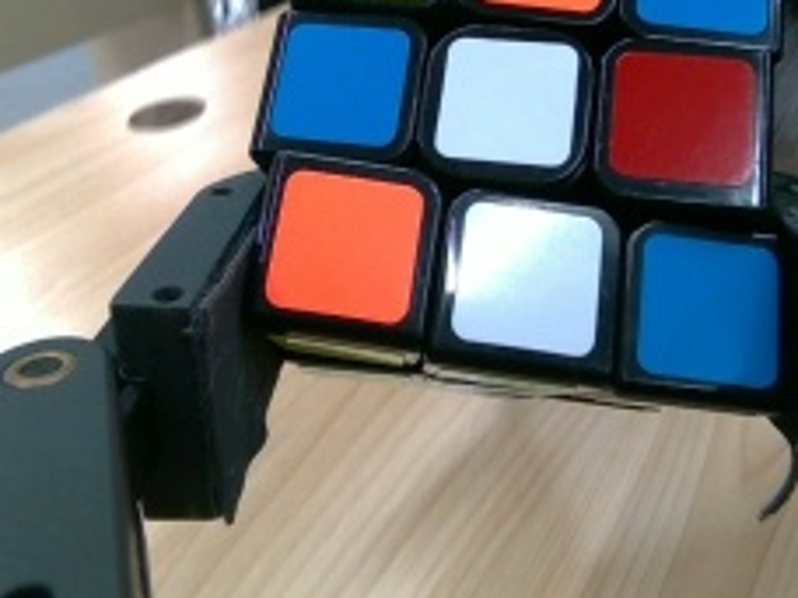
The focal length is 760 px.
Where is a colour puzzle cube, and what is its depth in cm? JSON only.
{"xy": [523, 246], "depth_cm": 8.8}
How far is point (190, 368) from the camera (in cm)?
7.4
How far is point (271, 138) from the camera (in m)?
0.095
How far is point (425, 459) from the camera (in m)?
0.238
